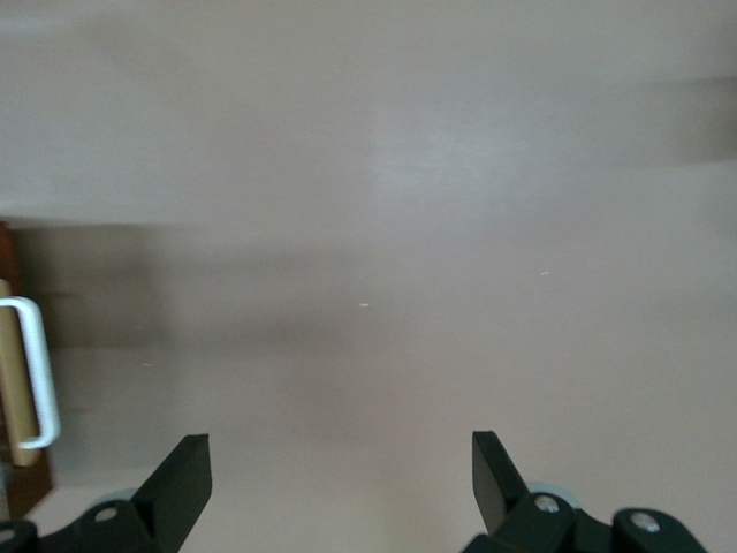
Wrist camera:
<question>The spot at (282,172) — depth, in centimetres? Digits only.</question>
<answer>57.7</answer>
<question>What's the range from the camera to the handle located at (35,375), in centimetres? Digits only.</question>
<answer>47.3</answer>
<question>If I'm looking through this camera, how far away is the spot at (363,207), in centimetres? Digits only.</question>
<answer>58.5</answer>
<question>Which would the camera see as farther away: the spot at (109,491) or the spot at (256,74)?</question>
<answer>spot at (109,491)</answer>
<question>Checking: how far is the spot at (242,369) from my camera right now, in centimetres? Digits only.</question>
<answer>62.3</answer>
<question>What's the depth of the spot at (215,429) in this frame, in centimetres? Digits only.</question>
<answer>63.8</answer>
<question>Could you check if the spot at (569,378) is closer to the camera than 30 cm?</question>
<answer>no</answer>
